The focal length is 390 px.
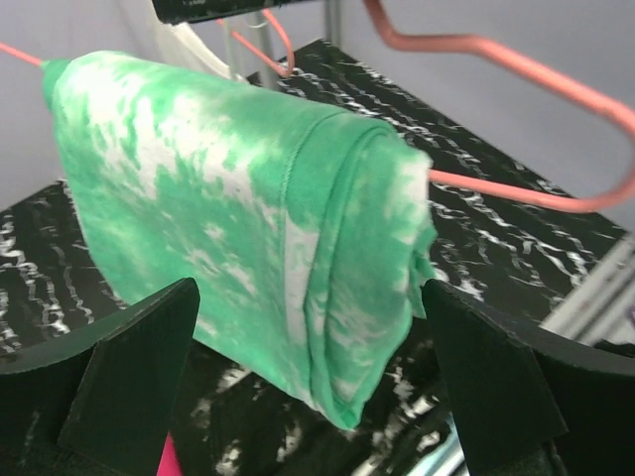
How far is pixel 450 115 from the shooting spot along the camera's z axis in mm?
701

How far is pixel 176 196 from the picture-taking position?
0.181 meters

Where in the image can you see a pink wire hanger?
(496, 47)

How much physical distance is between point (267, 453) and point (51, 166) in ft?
2.004

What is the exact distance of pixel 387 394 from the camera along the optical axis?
40.7 cm

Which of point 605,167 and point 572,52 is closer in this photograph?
point 572,52

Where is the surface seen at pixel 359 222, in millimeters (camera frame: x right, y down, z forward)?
(15, -7, 140)

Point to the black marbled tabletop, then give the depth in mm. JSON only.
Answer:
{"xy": [516, 239], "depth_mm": 558}

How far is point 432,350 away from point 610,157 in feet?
1.295

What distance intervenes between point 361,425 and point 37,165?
0.663m

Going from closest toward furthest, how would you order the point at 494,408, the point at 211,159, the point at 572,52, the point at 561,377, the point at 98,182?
the point at 561,377 → the point at 494,408 → the point at 211,159 → the point at 98,182 → the point at 572,52

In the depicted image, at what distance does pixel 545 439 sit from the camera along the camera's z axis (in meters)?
0.073

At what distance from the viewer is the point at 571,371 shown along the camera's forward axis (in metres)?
0.066

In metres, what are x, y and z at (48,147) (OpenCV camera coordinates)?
(-0.454, -0.158, 0.641)

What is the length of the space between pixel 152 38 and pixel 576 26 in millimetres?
623

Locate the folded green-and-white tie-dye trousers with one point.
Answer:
[249, 219]

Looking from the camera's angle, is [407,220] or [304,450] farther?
[304,450]

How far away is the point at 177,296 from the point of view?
0.125m

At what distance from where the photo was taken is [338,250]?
0.481 ft

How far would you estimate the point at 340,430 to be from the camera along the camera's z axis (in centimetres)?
38.3
